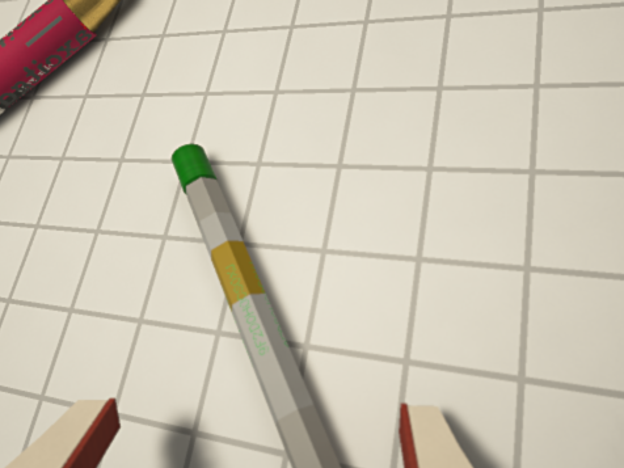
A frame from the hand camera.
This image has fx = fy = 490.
Prompt: Relative to the gripper, how far over to the left or right is the marker @ (25, 57)? I need it in mm.
Response: I'd say 99 mm to the left.

Prompt: Relative to the gripper, how far over to the left or right is the pencil @ (254, 317)? I need it in mm.
Response: I'd say 3 mm to the left.

Prompt: Relative to the gripper, how far over to the left or right is the spot at (404, 172)? I need it in mm.
Response: I'd say 36 mm to the right.

Prompt: Relative to the gripper, how far over to the left or right is the spot at (28, 59)? I need it in mm.
Response: I'd say 99 mm to the left.

Prompt: Relative to the gripper, how far over to the left or right is the spot at (190, 50)? I need it in mm.
Response: I'd say 37 mm to the left.

Prompt: Self-check: in my camera frame, up or down to aim at the marker @ (25, 57)?
Response: Up, toward the marker @ (25, 57).

